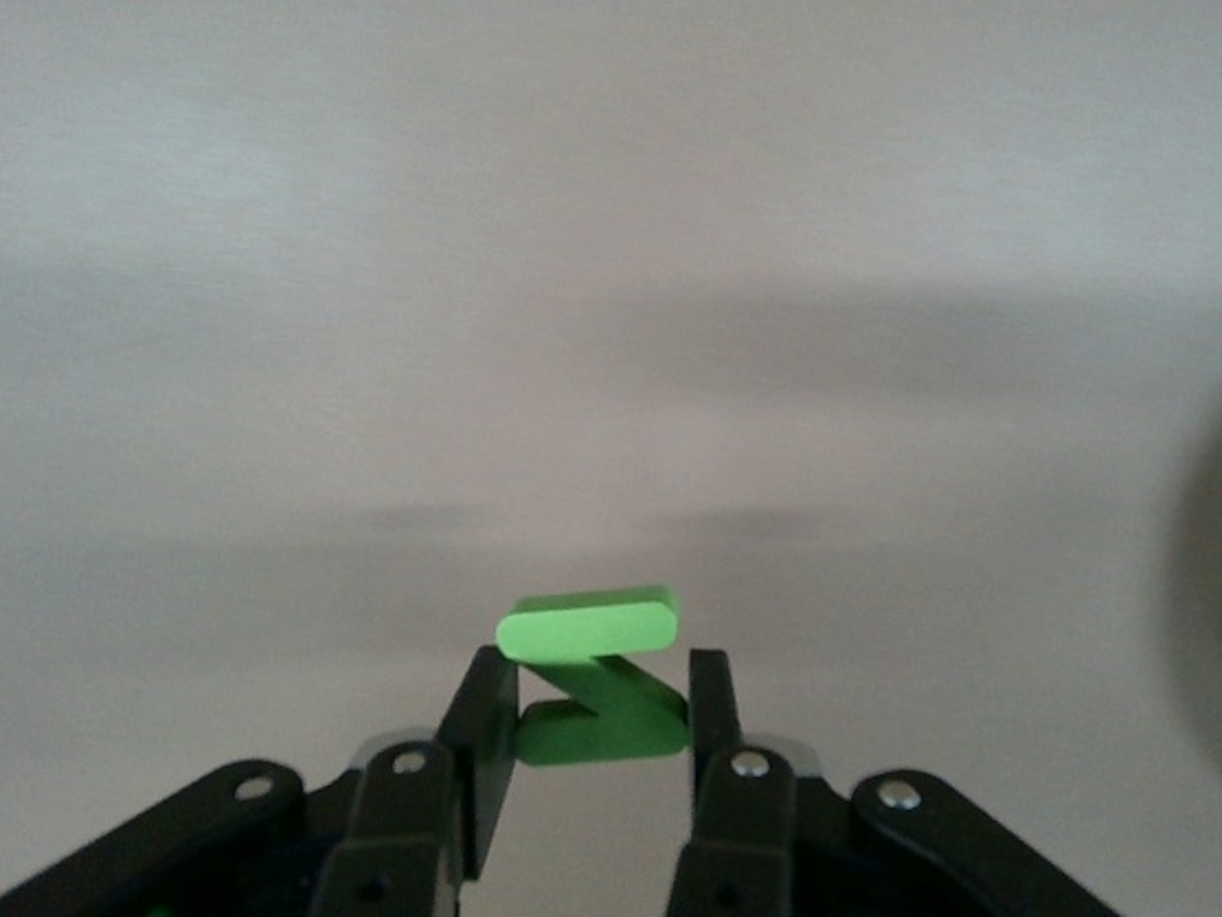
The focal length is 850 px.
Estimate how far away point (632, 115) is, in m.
0.225
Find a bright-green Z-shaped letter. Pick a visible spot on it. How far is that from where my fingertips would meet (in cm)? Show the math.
Where the fingertips would meet: pixel (600, 721), depth ≈ 16.4 cm
Bright-green Z-shaped letter: pixel (589, 674), depth ≈ 14.9 cm
Ahead = object depth - fingertip depth = 14.9 - 16.4 = -1.5 cm
Right of the fingertips ≈ -0.1 cm
Down from the fingertips ≈ -1.4 cm
Total distance = √(ahead² + right² + down²) = √((-1.5)² + (-0.1)² + (-1.4)²) = 2.1 cm
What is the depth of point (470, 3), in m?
0.217
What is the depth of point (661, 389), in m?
0.237
